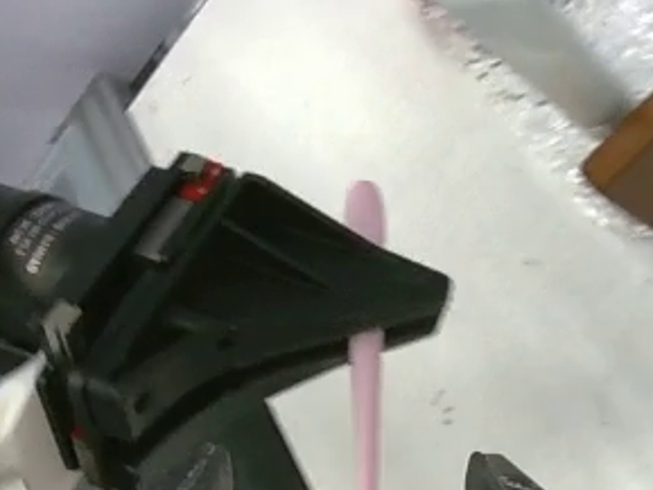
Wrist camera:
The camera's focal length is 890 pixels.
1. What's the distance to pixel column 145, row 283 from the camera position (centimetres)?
Around 27.3 centimetres.
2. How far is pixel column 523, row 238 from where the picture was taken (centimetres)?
That's 53.5 centimetres.
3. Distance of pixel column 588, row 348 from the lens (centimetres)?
48.9 centimetres.
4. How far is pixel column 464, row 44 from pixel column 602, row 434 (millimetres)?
roughly 273 millimetres
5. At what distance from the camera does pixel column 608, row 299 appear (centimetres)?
I'd estimate 48.8 centimetres.
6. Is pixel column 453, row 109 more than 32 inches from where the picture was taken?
Nope.
